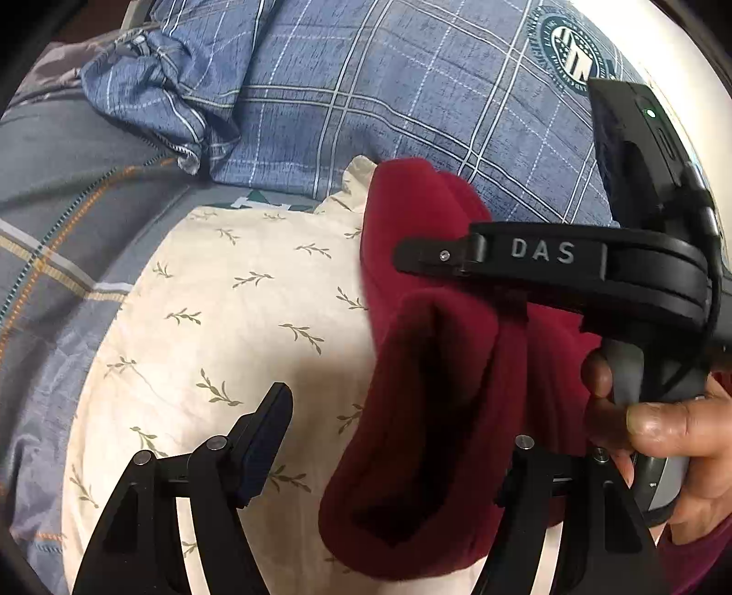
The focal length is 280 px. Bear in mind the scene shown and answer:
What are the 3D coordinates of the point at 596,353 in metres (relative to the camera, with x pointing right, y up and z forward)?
(0.092, -0.016, 0.086)

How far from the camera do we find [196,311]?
0.467 feet

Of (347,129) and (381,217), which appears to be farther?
(347,129)

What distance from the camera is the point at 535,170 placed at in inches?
9.83

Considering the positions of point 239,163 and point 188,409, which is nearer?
point 188,409

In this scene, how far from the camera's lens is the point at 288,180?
0.877ft

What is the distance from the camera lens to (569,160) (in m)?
0.24

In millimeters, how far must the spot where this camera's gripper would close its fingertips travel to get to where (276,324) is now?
63

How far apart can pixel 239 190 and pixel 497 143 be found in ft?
0.91

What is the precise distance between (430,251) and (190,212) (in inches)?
8.68

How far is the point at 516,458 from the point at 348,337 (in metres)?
0.12

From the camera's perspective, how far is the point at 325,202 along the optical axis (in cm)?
26.9

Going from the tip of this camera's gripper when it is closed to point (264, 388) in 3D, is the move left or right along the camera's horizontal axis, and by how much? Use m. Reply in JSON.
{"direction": "left", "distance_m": 0.051}

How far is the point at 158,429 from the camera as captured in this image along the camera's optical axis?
0.10m

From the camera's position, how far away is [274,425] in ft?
0.29

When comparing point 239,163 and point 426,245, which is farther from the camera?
point 239,163

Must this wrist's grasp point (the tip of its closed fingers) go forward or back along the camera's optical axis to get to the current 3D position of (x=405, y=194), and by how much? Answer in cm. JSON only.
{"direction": "forward", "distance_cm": 2.5}

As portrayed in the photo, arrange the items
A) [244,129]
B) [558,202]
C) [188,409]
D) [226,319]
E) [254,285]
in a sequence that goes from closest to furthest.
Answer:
[188,409], [226,319], [254,285], [244,129], [558,202]

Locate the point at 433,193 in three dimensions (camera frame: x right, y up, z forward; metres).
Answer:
(0.035, 0.066, 0.145)

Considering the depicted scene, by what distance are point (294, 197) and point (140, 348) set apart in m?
0.22

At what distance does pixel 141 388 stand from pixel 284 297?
10.1 cm

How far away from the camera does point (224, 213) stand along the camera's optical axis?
0.21 metres

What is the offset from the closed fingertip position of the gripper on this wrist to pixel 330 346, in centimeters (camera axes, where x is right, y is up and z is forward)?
(-2.2, 1.6, 2.5)

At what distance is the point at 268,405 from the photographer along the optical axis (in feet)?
0.30

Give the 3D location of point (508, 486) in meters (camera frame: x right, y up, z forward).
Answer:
(0.041, -0.051, 0.064)

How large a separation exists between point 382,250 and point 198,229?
0.488ft

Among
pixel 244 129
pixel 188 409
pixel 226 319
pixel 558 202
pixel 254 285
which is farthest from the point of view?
pixel 558 202
